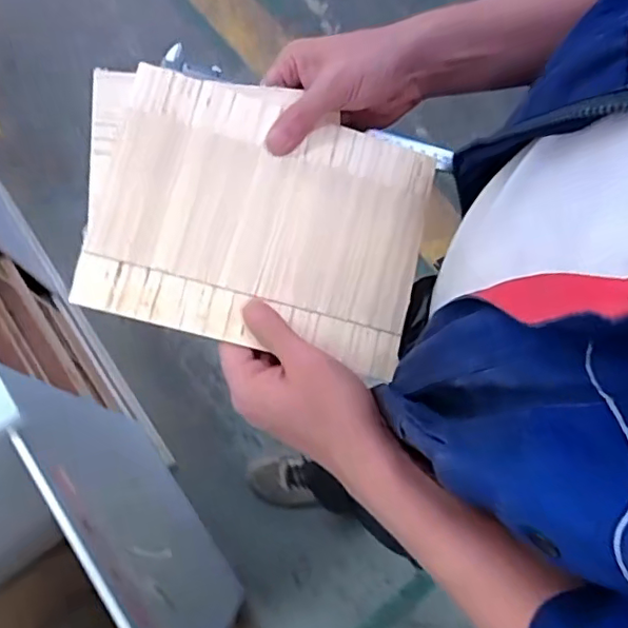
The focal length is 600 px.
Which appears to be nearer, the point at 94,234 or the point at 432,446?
the point at 432,446

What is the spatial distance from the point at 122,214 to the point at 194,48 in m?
1.604

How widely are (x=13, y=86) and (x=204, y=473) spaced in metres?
1.301

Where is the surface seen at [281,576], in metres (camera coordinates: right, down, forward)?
(-0.074, 0.609, 1.385)

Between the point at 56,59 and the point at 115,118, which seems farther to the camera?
the point at 56,59

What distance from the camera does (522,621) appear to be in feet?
1.076

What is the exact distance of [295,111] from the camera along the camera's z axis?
418 millimetres

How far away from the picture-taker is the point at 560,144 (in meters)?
0.311

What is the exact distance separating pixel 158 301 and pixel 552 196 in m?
0.251

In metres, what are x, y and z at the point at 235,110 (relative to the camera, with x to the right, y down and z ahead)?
(-0.056, -0.146, 0.427)

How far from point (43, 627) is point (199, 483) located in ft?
1.380

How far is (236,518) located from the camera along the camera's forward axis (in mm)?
1399

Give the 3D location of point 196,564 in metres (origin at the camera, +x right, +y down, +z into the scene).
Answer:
(-0.220, 0.468, 1.118)

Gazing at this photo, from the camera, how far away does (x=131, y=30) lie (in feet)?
5.936

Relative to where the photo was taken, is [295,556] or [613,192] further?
[295,556]

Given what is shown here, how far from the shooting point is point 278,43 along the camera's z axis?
72.78 inches

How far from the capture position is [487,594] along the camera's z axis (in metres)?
0.337

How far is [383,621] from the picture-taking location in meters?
1.378

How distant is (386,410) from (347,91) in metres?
0.222

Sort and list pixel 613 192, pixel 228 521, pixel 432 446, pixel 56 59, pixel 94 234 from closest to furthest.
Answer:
pixel 613 192 < pixel 432 446 < pixel 94 234 < pixel 228 521 < pixel 56 59

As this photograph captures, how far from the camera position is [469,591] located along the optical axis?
13.43 inches

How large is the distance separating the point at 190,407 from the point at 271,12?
1.220 meters

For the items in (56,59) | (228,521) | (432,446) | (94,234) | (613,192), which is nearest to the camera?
(613,192)
